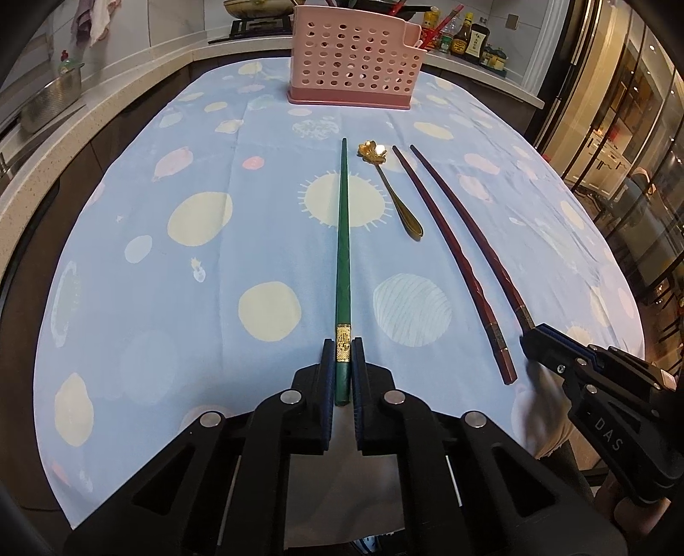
distance camera the spot at (393, 391) 7.8cm
Range to the spot at (118, 241)? 14.6cm
Say the depth of the spot at (514, 242). 19.6cm
Roughly how much farther back than the spot at (534, 354) is the spot at (131, 167)? 6.6cm
What's the z-distance of the spot at (402, 437) from the camera? 6.1cm
From this vantage point, how far off is the spot at (241, 371)? 11.6cm
Can you measure the spot at (402, 437) to the spot at (393, 391)? 1.8cm
